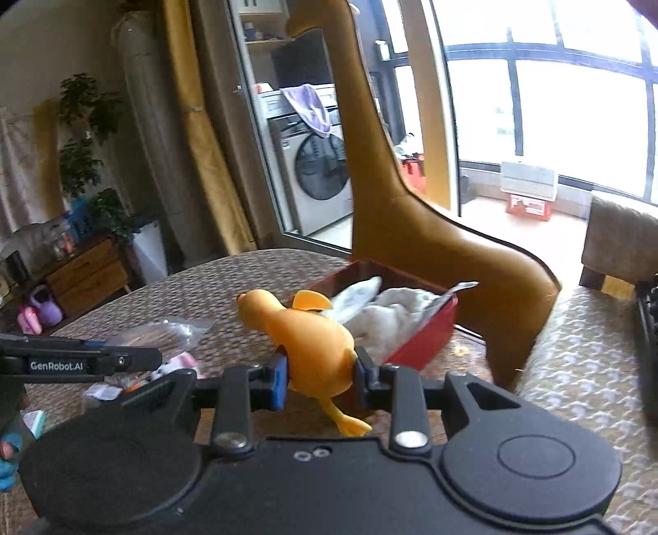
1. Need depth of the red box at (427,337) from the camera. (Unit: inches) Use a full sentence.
The camera sees the red box at (427,337) at a depth of 12.4 inches.
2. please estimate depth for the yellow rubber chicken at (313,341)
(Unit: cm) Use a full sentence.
The z-distance from the camera to the yellow rubber chicken at (313,341) is 13.6 centimeters.
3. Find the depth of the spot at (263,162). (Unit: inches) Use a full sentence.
Looking through the camera, the spot at (263,162) is about 60.9 inches away.
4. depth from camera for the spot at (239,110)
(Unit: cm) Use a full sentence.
The distance from the camera to the spot at (239,110) is 140.1 centimeters.
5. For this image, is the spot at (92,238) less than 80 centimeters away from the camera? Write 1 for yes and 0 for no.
0
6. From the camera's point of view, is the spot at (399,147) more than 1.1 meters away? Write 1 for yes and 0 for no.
1
